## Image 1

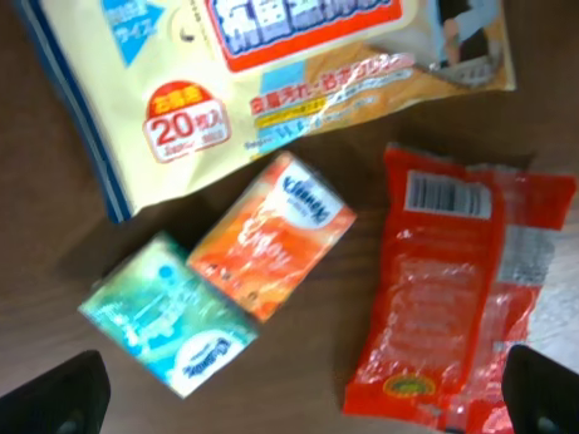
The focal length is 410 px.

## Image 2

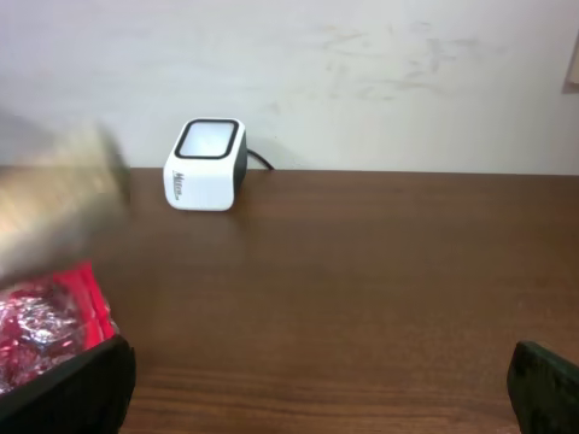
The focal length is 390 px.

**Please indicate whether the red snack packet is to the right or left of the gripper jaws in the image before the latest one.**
Right.

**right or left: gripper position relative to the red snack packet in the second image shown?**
Right.

